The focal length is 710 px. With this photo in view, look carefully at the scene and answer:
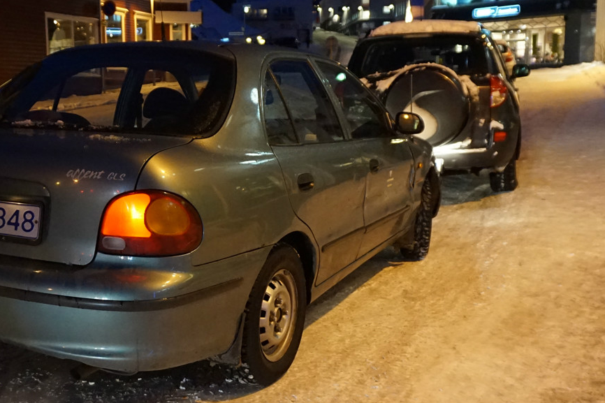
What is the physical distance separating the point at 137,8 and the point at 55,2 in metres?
8.27

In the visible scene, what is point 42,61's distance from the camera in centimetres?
397

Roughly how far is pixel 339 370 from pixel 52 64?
231 centimetres

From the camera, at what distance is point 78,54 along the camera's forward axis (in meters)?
3.88

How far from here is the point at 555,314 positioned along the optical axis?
468 cm

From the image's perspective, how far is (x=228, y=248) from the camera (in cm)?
302

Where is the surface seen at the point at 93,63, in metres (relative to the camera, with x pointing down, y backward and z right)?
(-0.77, -3.84, -1.16)

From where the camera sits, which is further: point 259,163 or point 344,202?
point 344,202

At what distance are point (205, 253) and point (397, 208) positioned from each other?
239 centimetres

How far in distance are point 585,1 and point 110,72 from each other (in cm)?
4040

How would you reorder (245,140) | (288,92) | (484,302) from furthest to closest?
(484,302) → (288,92) → (245,140)

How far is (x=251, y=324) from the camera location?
3.27 m

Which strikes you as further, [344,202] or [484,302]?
[484,302]

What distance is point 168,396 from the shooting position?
334 cm

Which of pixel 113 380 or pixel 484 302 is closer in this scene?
pixel 113 380

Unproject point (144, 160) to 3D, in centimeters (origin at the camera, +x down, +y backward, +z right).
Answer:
(-16, -277, -63)

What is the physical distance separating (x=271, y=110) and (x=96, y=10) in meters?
25.5

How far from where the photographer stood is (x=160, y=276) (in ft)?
9.04

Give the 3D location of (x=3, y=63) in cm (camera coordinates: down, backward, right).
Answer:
(-443, -2161, -956)

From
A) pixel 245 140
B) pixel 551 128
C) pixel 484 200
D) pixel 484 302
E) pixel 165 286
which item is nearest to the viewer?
pixel 165 286

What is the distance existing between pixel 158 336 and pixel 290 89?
71.1 inches

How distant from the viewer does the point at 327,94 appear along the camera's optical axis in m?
4.31

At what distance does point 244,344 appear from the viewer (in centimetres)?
328
